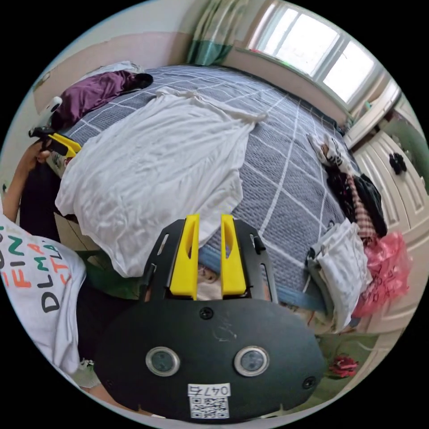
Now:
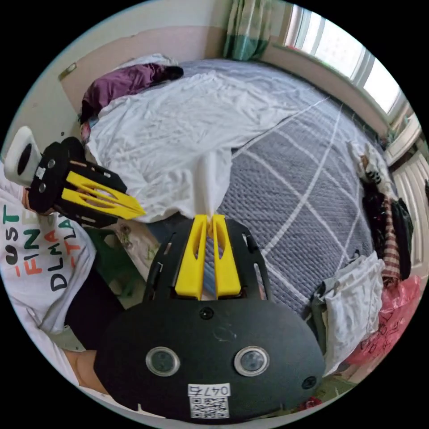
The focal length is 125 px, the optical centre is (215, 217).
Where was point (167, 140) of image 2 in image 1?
[154, 148]
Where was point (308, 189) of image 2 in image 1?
[281, 178]
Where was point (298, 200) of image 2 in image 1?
[276, 188]
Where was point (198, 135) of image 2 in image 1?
[183, 142]
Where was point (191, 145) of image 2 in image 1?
[178, 152]
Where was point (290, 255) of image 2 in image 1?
[280, 231]
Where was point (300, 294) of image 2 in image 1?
[296, 260]
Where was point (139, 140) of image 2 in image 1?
[125, 150]
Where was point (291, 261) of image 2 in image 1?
[282, 236]
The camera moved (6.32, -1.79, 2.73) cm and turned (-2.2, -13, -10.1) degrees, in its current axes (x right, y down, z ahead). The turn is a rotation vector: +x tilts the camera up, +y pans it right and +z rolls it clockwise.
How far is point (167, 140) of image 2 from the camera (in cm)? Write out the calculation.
Same point in image 1: (154, 148)
Lens distortion: too large to triangulate
Depth ≈ 27.5 cm
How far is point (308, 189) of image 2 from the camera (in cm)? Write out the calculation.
Same point in image 1: (281, 178)
Lens distortion: too large to triangulate
Depth ≈ 25.8 cm
